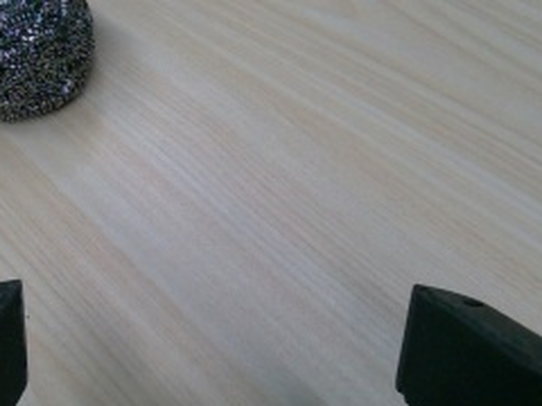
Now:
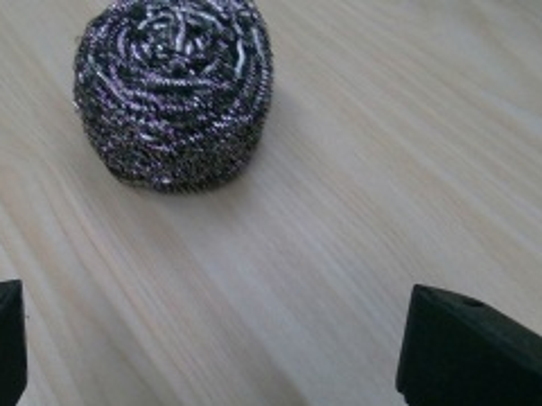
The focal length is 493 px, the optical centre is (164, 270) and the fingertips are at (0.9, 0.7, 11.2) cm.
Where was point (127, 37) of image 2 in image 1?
out of view
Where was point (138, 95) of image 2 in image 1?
out of view
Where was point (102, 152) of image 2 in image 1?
out of view
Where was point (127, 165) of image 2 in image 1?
out of view
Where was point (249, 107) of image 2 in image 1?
[53, 22]
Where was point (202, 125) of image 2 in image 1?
[11, 40]
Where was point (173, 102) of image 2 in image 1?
out of view
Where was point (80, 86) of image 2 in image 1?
out of view
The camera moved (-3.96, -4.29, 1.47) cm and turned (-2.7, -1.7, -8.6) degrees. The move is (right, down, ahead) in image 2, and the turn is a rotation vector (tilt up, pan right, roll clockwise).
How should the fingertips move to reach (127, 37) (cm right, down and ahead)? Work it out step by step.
In image 1: out of view, so can't triangulate
Depth: about 13.4 cm
Right of the camera = (x - centre x) * depth / focal length = (127 - 164) * 13.4 / 493 = -1.0 cm
Down from the camera = (y - centre y) * depth / focal length = (37 - 270) * 13.4 / 493 = -6.3 cm
From the fingertips = (right, down, depth) - fingertips = (-1.0, -6.3, 13.4) - (0.9, 0.7, 11.2) = (-1.9, -7.0, 2.2) cm
Between the fingers? no
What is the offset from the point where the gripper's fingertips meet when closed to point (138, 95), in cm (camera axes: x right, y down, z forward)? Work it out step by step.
In image 1: out of view, so can't triangulate
Depth: about 12.8 cm
Right of the camera = (x - centre x) * depth / focal length = (138 - 164) * 12.8 / 493 = -0.7 cm
Down from the camera = (y - centre y) * depth / focal length = (95 - 270) * 12.8 / 493 = -4.5 cm
From the fingertips = (right, down, depth) - fingertips = (-0.7, -4.5, 12.8) - (0.9, 0.7, 11.2) = (-1.6, -5.2, 1.6) cm
Between the fingers? no
